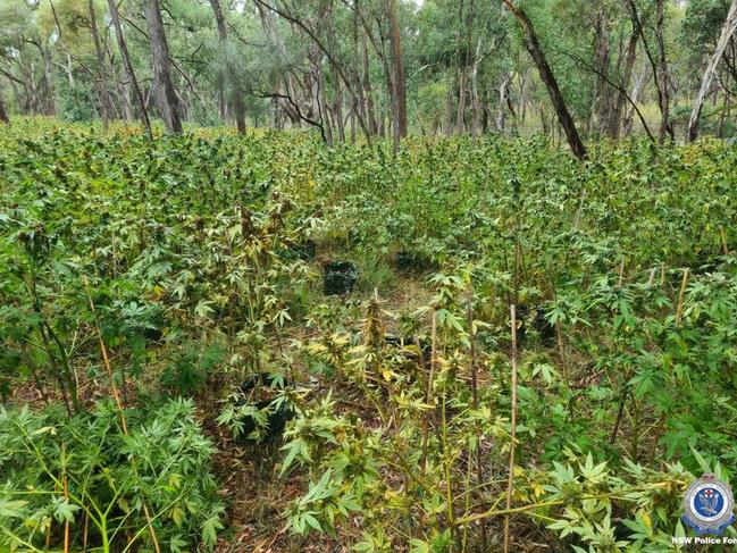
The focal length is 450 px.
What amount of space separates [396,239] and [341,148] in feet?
15.0

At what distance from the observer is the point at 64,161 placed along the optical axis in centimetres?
559

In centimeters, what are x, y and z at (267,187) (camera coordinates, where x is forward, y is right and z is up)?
(451, -102, 90)

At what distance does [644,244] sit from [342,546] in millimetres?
3441

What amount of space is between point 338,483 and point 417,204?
4563mm

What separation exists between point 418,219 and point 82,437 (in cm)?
430

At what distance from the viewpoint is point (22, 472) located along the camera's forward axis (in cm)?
221

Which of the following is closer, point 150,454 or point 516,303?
point 150,454

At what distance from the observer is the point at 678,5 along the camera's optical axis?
32.5 m

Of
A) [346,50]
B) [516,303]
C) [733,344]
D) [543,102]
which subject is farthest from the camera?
[543,102]

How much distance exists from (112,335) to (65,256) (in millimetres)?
658

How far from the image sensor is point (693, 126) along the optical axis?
620 centimetres

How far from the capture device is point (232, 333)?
134 inches

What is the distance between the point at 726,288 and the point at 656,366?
453 millimetres

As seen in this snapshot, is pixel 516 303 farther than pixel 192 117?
No

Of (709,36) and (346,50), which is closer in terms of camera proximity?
(709,36)

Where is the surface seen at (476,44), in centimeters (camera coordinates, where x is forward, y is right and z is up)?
(2057, 498, 1070)

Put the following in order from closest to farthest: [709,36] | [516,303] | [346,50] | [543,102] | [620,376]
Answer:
[620,376] < [516,303] < [709,36] < [346,50] < [543,102]

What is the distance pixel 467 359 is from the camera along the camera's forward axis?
1888mm

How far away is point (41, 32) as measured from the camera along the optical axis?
32.1 metres

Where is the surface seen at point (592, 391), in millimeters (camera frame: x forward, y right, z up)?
(2210, 1110, -569)

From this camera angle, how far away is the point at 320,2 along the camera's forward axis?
58.9 ft

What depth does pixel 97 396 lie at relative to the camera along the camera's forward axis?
3.49m
